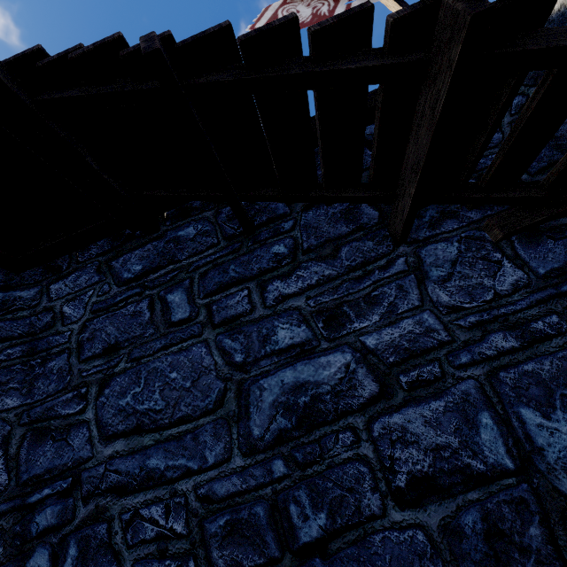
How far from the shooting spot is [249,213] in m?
3.13

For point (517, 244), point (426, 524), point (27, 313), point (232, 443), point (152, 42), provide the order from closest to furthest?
point (152, 42), point (426, 524), point (232, 443), point (517, 244), point (27, 313)

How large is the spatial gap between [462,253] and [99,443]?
3.56m

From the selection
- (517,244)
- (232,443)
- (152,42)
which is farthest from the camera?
(517,244)

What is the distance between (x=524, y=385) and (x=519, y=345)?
29 cm

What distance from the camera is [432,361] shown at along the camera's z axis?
2201mm

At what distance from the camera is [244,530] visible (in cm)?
202

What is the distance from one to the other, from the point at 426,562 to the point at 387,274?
1983 millimetres

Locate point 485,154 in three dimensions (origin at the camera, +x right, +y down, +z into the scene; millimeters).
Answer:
(2015, -1289, 2834)

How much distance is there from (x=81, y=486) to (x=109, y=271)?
2028 millimetres

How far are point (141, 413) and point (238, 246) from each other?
5.85 feet

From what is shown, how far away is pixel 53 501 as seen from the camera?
7.70 feet

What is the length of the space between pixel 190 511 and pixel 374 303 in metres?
2.17

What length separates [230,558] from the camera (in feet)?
6.46

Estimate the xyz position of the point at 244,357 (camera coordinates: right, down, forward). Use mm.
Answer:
(-341, 654, 2506)

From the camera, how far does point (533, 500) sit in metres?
1.78

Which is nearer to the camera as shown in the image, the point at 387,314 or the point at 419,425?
the point at 419,425

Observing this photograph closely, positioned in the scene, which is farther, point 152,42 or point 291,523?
point 291,523

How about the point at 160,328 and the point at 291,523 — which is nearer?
the point at 291,523

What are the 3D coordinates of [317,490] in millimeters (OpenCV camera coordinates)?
(243, 1476, 2023)

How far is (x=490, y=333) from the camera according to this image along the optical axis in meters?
2.20

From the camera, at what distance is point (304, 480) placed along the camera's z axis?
2062 millimetres

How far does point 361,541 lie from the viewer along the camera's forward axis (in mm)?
1870
